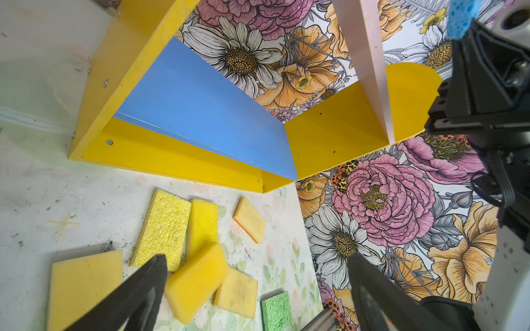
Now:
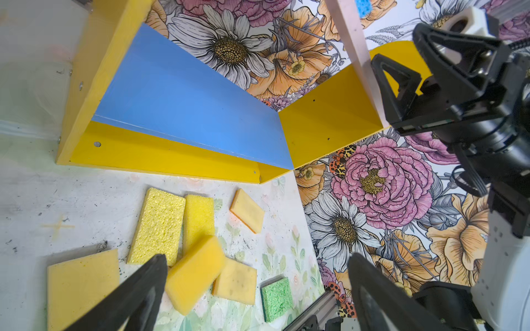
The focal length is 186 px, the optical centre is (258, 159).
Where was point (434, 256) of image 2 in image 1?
[436, 277]
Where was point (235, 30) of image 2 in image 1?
[248, 42]
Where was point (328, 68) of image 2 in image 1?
[334, 84]
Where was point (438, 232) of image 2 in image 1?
[440, 252]
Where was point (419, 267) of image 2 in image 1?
[420, 288]
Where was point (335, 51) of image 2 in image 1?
[342, 69]
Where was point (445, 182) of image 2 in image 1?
[446, 202]
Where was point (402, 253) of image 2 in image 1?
[403, 272]
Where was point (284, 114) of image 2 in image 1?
[289, 125]
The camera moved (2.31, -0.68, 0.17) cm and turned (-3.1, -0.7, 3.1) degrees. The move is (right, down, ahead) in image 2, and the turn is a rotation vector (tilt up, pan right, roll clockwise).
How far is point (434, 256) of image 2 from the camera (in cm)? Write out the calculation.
Match in image 1: (436, 277)
Lens distortion: small, but non-square pixels can throw off triangulation
Depth by eye ≈ 62.9 cm
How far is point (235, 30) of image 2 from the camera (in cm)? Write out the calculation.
Match in image 1: (248, 42)
Lens distortion: small, but non-square pixels can throw off triangulation
Depth by eye ≈ 53.5 cm
